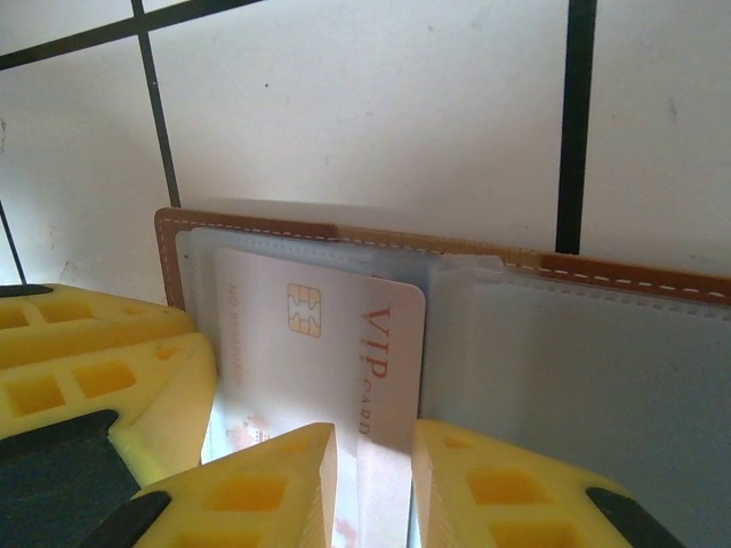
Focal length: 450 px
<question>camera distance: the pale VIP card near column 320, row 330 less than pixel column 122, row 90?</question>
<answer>yes</answer>
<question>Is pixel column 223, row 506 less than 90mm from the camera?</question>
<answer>yes</answer>
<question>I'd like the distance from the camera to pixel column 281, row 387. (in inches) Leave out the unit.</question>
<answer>4.2</answer>
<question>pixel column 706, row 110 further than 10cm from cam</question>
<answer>no</answer>
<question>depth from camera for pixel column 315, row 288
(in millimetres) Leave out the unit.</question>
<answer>95</answer>
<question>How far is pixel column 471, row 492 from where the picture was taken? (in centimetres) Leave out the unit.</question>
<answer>6.3</answer>
